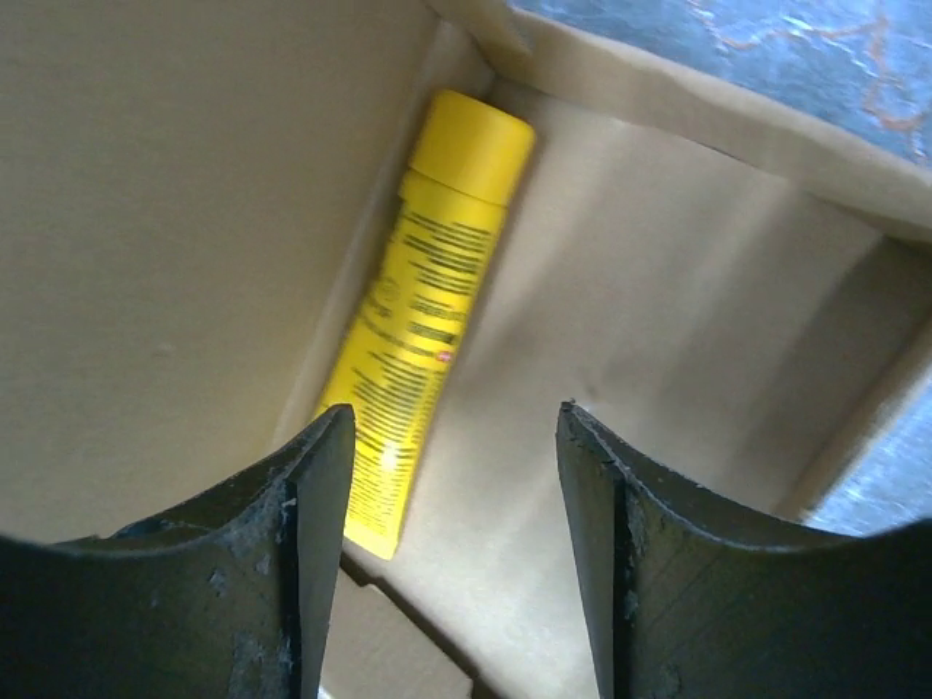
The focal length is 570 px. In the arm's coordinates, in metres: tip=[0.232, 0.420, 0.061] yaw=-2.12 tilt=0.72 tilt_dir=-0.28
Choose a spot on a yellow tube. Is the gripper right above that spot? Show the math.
Yellow tube: at (430, 306)
Where the gripper would land: (482, 383)
Gap right in the picture ≈ -0.011 m
Gap up in the picture ≈ 0.027 m
Picture right, in the arm's axes = (cos(yaw), sin(yaw)) = (cos(-2.12), sin(-2.12)) = (-0.522, -0.853)
Picture up, in the arm's axes = (-sin(yaw), cos(yaw)) = (0.853, -0.522)
Move = gap right × picture right + gap up × picture up = -0.011 × (-0.522, -0.853) + 0.027 × (0.853, -0.522) = (0.029, -0.005) m
Goal = tip + move = (0.232, 0.420) + (0.029, -0.005) = (0.261, 0.415) m
Length of the move = √(0.029² + (-0.005)²) = 0.029 m
Lined up (within 0.02 m)? 0.029 ≥ 0.02, so no
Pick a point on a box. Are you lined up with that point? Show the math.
Box: at (670, 306)
Where the gripper would land: (482, 383)
Gap right in the picture ≈ 0.058 m
Gap up in the picture ≈ 0.026 m
Picture right, in the arm's axes = (cos(yaw), sin(yaw)) = (cos(-2.12), sin(-2.12)) = (-0.522, -0.853)
Picture up, in the arm's axes = (-sin(yaw), cos(yaw)) = (0.853, -0.522)
Move = gap right × picture right + gap up × picture up = 0.058 × (-0.522, -0.853) + 0.026 × (0.853, -0.522) = (-0.008, -0.063) m
Goal = tip + move = (0.232, 0.420) + (-0.008, -0.063) = (0.224, 0.357) m
Length of the move = √((-0.008)² + (-0.063)²) = 0.064 m
Lined up (within 0.02 m)? 0.064 ≥ 0.02, so no
